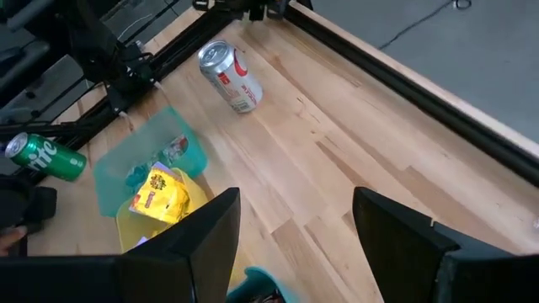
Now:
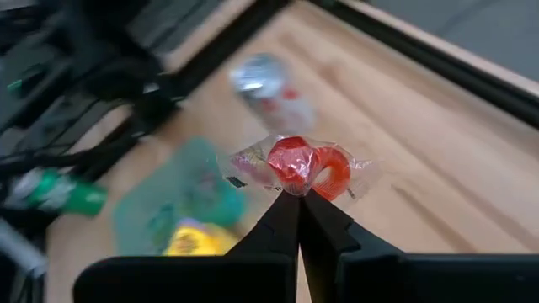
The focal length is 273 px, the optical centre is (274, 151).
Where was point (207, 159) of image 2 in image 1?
[176, 125]
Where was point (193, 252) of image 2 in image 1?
[161, 188]
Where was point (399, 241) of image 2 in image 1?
[315, 177]
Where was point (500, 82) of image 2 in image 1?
[388, 67]
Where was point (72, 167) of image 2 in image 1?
[53, 138]
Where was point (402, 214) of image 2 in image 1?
[319, 159]
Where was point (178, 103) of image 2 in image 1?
[155, 84]
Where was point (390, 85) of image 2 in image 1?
[319, 69]
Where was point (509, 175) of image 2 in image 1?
[387, 129]
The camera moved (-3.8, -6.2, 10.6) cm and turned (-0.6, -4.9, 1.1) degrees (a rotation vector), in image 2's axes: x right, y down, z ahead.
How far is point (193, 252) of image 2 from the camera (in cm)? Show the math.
Match in image 1: (161, 188)
Lens distortion: small
Without the rotation = (161, 188) rotated by (0.6, 4.9, -1.1) degrees = (188, 186)
Disparity in y = 186 − 252 = -66 px
Pixels from centre = 186 − 151 = 35 px
Depth = (focal length × move down − pixels from centre × move ahead) ÷ disparity = (273 × (-6.2) − 35 × 10.6) ÷ (-66) = (-1692.6 − 371) ÷ (-66) = -2063.6 ÷ (-66) = 31.3 cm
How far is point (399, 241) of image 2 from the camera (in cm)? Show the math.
Match in image 1: (315, 177)
Lens distortion: small
Without the rotation = (315, 177) rotated by (0.6, 4.9, -1.1) degrees = (340, 173)
Disparity in y = 173 − 241 = -68 px
Pixels from centre = 173 − 151 = 22 px
Depth = (focal length × move down − pixels from centre × move ahead) ÷ disparity = (273 × (-6.2) − 22 × 10.6) ÷ (-68) = (-1692.6 − 233.2) ÷ (-68) = -1925.8 ÷ (-68) = 28.3 cm
